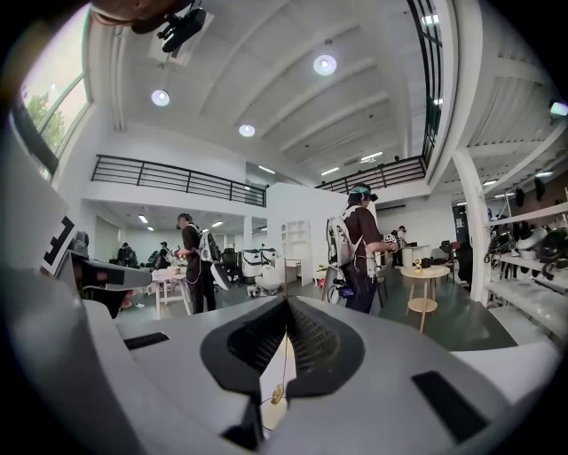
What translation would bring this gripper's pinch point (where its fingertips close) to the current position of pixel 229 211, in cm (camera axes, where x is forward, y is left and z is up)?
(517.4, 237.0, 75.8)

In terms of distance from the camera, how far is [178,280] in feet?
5.889

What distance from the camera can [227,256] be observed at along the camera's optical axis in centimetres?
464.8

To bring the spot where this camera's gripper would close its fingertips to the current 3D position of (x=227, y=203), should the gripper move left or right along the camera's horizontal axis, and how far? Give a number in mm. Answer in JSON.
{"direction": "left", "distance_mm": 2441}

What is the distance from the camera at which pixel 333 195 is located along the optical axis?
4.330 metres

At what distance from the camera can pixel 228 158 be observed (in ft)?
18.326

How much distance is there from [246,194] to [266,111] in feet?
13.604

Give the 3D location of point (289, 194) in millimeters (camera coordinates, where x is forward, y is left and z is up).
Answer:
(5580, -124, 1437)

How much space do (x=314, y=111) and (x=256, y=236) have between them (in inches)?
326.95

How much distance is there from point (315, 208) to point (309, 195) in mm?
584

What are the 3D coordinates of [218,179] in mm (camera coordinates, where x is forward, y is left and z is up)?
(5181, 2898, 2050)

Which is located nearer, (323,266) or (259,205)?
(323,266)

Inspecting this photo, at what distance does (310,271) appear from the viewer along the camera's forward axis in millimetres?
4424

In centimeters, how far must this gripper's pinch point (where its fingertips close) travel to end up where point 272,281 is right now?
367.3

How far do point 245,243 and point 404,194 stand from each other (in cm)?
692.5

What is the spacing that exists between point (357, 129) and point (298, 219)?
6.213m

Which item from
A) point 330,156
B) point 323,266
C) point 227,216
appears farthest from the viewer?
point 330,156

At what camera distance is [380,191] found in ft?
16.109

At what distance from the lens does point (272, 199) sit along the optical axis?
633.5cm

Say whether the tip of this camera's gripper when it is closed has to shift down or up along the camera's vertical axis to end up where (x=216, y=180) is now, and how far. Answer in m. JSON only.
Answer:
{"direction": "up", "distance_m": 2.041}

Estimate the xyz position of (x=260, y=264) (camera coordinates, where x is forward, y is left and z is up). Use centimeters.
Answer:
(501.9, 101.5, -139.8)

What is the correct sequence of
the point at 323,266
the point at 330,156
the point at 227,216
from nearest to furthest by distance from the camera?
the point at 323,266, the point at 227,216, the point at 330,156

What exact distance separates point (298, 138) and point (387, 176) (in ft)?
16.719

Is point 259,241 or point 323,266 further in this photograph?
point 259,241

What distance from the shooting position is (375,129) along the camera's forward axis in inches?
223.70

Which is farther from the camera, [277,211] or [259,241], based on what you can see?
[259,241]

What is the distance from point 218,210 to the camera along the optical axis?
4951mm
